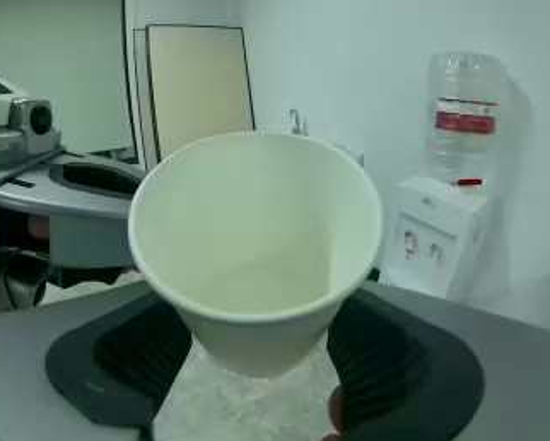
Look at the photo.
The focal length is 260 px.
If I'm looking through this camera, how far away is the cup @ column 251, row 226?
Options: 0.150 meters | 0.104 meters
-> 0.104 meters
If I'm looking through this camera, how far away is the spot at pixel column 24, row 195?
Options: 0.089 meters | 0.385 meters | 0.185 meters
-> 0.089 meters
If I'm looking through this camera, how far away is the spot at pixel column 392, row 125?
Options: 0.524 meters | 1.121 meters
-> 1.121 meters
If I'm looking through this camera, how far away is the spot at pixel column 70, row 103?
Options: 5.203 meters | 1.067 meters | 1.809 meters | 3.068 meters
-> 1.809 meters
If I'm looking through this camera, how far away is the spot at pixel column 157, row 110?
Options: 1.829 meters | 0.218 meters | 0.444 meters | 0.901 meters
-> 1.829 meters
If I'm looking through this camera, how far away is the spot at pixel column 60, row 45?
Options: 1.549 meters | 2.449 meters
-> 1.549 meters
